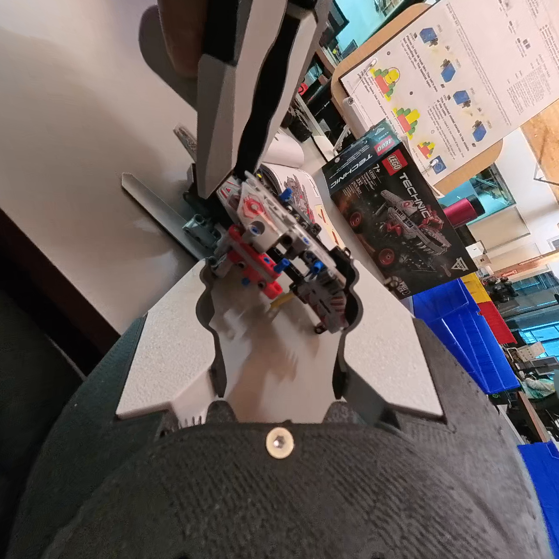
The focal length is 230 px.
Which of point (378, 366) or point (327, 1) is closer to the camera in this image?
point (378, 366)

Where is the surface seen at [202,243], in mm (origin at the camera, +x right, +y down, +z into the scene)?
(-54, -25, 165)

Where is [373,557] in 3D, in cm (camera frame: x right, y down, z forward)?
(1.5, 4.4, 3.7)

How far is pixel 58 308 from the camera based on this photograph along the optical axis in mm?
101

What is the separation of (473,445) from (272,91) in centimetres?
17.1

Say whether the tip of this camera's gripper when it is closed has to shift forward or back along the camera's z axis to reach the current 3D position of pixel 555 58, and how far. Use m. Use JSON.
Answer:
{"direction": "forward", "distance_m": 0.310}

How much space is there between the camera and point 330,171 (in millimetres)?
479

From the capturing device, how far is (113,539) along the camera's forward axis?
0.125 feet

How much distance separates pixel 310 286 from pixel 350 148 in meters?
0.422

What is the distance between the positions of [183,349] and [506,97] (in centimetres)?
72.9

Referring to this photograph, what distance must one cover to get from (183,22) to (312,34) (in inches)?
3.04

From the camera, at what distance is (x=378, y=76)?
0.466 m

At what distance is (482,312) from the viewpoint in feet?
5.885

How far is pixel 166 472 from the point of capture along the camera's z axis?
0.148ft

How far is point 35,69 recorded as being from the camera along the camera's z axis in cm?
13.7

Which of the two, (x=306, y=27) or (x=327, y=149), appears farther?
(x=327, y=149)

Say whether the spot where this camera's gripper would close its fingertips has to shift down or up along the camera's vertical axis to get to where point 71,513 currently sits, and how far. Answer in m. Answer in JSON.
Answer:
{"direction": "down", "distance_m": 0.057}

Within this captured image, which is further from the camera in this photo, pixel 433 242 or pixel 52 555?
pixel 433 242

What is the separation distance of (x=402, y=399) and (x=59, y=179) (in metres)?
0.179

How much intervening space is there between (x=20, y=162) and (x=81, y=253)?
0.051 m

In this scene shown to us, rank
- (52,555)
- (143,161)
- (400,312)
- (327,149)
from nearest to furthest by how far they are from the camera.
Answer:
(52,555)
(400,312)
(143,161)
(327,149)

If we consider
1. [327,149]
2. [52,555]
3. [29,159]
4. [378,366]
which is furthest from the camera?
[327,149]

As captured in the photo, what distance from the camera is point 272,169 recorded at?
294 millimetres

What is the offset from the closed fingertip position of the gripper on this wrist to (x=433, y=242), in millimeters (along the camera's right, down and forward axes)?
(277, -52, 269)

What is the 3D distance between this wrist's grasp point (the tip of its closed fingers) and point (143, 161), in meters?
0.119

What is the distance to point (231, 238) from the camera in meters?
0.131

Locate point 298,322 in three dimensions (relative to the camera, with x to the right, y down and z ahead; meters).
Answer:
(0.017, 0.039, 0.214)
